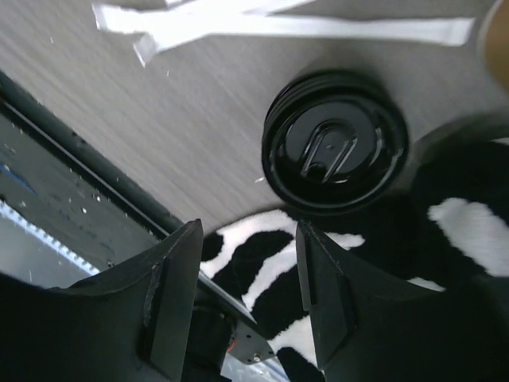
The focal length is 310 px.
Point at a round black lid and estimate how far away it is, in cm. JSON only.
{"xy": [335, 145], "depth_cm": 20.4}
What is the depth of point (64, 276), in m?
0.40
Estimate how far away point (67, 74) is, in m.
0.25
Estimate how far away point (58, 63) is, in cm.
24.5
